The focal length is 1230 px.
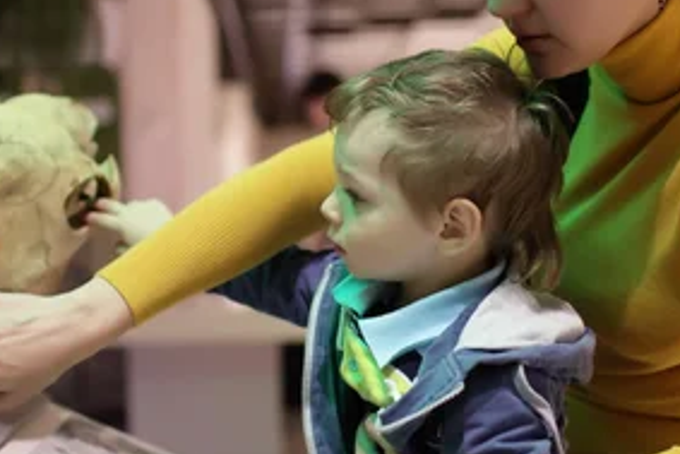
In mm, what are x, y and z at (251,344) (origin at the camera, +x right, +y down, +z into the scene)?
(-278, 368, 3872)

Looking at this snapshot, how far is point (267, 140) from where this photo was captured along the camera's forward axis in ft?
12.9

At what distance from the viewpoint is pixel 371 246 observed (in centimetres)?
104

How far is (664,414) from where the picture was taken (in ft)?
4.18

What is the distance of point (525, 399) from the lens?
0.97 m

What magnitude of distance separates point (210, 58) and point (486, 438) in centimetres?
361

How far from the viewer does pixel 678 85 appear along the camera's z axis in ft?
3.94

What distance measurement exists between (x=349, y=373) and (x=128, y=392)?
9.41 feet

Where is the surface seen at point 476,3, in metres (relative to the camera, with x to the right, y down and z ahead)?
(0.38, -0.62, 3.38)

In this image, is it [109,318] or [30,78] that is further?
[30,78]

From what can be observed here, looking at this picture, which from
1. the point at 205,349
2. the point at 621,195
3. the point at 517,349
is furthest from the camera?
the point at 205,349

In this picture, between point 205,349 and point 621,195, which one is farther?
point 205,349

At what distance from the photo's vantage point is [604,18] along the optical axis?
3.61 feet

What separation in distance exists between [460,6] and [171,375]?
57.7 inches

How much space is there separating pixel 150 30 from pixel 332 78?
631mm

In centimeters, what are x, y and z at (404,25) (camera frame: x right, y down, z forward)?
(19, -60, 361)

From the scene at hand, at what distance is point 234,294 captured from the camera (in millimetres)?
1477

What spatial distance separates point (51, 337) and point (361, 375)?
0.40 meters

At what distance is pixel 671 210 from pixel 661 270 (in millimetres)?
59

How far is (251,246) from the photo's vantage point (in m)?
1.38

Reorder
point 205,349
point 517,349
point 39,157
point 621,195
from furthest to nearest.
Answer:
1. point 205,349
2. point 39,157
3. point 621,195
4. point 517,349

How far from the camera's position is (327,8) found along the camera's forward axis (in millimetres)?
4157

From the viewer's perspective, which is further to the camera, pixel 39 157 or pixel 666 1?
pixel 39 157
